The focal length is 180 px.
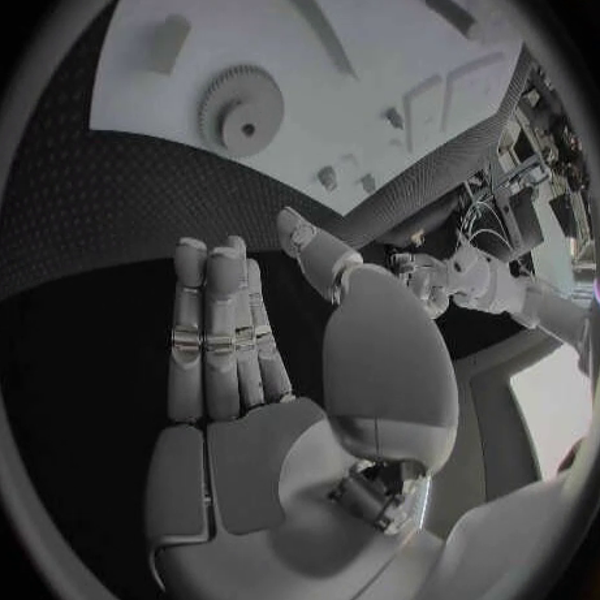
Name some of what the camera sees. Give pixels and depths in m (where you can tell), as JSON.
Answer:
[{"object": "board", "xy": [367, 67]}, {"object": "gear", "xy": [242, 111], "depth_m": 0.082}]

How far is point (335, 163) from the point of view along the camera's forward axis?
0.197 m

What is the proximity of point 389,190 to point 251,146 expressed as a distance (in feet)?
1.141

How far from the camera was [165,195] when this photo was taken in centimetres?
12.6

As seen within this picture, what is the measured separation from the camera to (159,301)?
0.189 meters

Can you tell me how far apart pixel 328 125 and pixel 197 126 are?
12.1 cm

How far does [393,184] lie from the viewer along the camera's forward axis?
1.029 feet

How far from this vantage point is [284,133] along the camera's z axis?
5.23 inches

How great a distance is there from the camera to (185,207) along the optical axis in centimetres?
15.4

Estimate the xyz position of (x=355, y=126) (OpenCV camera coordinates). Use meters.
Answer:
(0.062, -0.150, 0.150)

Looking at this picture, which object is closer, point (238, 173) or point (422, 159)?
point (238, 173)

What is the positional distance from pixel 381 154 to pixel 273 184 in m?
0.161

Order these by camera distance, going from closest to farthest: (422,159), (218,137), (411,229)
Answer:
(218,137) < (422,159) < (411,229)

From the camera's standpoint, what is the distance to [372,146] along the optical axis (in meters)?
0.185

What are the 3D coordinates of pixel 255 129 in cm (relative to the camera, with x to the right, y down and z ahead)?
(-3.0, -9.6, 9.9)

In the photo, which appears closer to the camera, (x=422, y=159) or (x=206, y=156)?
(x=206, y=156)

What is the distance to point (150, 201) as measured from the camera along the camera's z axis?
0.118m

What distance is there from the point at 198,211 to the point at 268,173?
0.087 m
